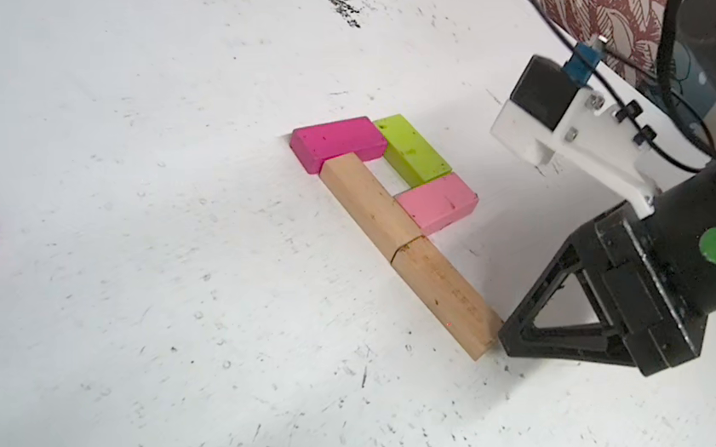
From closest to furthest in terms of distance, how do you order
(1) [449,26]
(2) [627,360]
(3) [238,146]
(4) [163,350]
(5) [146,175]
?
(2) [627,360], (4) [163,350], (5) [146,175], (3) [238,146], (1) [449,26]

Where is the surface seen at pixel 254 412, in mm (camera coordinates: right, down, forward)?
(-44, 81, 281)

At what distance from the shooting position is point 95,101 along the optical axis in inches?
14.93

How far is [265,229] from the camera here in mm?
351

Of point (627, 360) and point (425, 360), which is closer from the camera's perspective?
point (627, 360)

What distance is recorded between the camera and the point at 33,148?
0.345 meters

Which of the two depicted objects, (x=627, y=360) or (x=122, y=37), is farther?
(x=122, y=37)

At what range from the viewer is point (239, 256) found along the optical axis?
33.3cm

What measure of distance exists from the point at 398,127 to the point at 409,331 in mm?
156

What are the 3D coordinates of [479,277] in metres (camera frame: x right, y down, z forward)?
(0.082, 0.033, 0.371)

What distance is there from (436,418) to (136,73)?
0.283 m

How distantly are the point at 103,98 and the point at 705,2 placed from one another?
340mm

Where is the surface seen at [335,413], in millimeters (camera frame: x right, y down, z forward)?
(-8, 86, 289)

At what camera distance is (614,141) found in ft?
0.900

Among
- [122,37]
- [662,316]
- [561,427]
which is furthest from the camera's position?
[122,37]

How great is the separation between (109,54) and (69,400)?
0.757 ft

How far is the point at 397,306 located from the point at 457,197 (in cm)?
9.5

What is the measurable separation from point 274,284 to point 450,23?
0.379 metres

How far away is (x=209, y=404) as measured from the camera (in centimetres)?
27.9

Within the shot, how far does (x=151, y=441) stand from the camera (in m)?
0.263

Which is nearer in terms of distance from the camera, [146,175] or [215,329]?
[215,329]

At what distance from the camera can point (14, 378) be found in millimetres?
267

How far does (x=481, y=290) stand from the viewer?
1.196 ft
